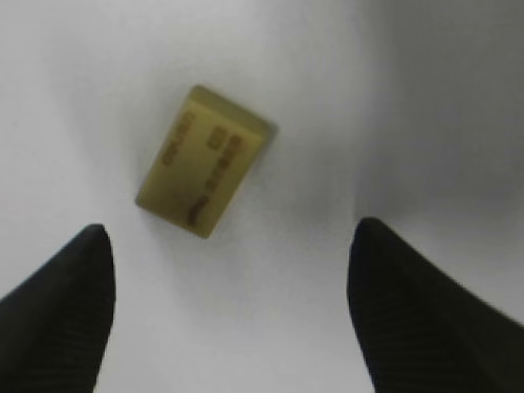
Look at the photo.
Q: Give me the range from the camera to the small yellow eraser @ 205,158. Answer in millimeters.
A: 118 millimeters.
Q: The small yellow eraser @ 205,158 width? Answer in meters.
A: 0.020 meters.
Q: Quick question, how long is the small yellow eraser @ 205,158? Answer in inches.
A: 1.3 inches.
